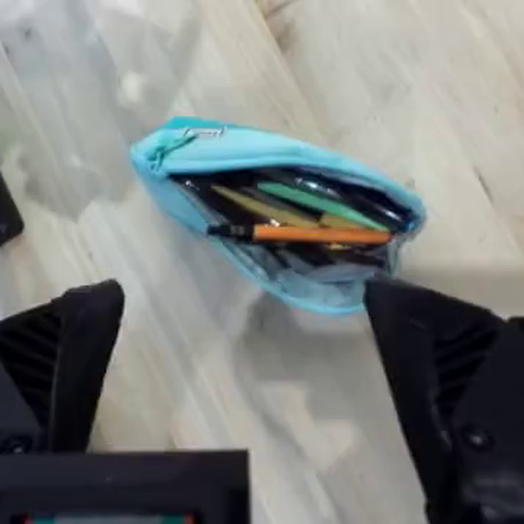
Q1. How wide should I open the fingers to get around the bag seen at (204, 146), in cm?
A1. 9.8 centimetres

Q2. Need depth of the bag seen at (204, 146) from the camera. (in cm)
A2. 38.5 centimetres

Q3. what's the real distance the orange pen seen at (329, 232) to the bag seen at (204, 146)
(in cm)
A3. 11.0 centimetres

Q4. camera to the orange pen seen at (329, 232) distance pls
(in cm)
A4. 39.1 centimetres

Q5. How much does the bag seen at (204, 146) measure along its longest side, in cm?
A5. 20.7 centimetres

